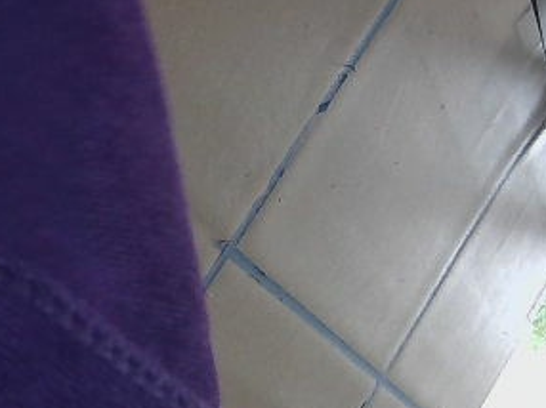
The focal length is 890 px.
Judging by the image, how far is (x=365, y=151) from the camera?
785 millimetres

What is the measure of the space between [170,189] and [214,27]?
42.0cm

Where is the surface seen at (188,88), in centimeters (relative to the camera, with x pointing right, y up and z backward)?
(-5.5, 7.5, -57.6)

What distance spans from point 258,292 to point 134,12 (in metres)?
0.566

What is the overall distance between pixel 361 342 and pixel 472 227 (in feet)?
0.709

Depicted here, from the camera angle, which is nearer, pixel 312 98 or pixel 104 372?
pixel 104 372

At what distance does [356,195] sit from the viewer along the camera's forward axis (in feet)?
2.640

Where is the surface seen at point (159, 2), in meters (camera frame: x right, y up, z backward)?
(-0.068, 0.120, -0.526)

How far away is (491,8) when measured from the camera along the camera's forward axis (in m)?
0.861

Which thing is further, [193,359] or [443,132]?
[443,132]

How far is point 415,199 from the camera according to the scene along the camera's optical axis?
0.903 m

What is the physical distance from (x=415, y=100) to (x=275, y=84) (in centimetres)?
21.6

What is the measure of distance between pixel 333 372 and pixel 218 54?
44.1 cm

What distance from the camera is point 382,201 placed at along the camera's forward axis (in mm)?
849

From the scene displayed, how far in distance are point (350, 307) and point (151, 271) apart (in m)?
0.743

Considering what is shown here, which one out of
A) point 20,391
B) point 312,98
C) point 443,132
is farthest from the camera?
point 443,132

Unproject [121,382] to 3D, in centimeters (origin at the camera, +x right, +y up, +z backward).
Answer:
(-2.3, -2.7, -13.4)

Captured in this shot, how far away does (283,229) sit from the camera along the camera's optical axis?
731 mm

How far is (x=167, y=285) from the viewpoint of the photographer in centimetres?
15.7

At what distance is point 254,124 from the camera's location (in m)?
0.645

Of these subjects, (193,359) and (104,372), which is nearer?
(104,372)

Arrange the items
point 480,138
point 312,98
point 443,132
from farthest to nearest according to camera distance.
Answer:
point 480,138 > point 443,132 > point 312,98

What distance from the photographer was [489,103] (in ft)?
3.122
